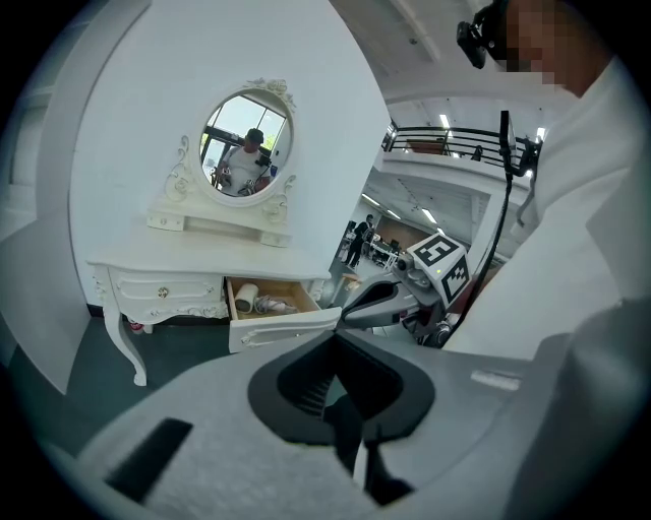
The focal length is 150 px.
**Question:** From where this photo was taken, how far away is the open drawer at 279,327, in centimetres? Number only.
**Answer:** 43

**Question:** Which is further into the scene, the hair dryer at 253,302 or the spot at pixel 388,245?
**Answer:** spot at pixel 388,245

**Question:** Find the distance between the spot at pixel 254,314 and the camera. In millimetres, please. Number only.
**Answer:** 525

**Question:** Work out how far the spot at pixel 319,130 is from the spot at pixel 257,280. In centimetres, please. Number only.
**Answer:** 94

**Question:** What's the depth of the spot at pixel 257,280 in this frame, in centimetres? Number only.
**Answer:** 64

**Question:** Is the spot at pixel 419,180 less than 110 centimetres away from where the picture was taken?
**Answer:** Nope

